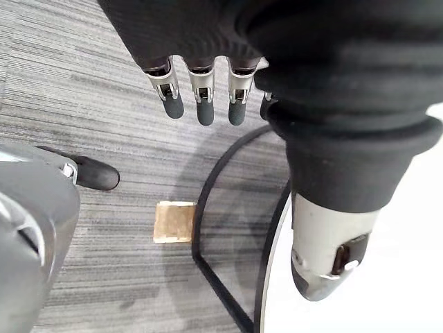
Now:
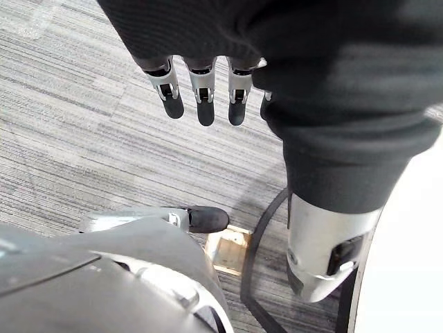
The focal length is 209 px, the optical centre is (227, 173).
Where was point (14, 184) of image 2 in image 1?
out of view
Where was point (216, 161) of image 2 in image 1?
[149, 142]
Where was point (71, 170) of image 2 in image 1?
out of view
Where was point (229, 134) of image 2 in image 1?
[157, 109]
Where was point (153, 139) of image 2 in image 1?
[68, 129]
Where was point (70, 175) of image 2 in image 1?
out of view
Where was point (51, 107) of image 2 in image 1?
out of view
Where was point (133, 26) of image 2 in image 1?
on the gripper
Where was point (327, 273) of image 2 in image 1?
on the gripper
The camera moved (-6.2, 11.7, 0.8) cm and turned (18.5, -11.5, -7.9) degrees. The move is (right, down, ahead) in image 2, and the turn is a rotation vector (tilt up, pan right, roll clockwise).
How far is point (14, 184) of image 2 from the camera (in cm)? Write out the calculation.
In image 1: out of view, so can't triangulate
Depth by eye ≈ 50.7 cm
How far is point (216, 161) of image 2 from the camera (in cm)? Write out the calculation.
In image 1: (149, 142)
Lens distortion: small
Without the rotation = (149, 142) rotated by (-18.5, 11.5, 7.9) degrees = (194, 203)
Disparity in y = 203 - 161 = 42 px
Pixels from centre = 203 - 173 = 30 px
Depth = (focal length × move down - pixels from centre × move ahead) / disparity = (209 × 11.7 - 30 × 0.8) / 42 = (2445.3 - 24) / 42 = 2421.3 / 42 = 57.7 cm
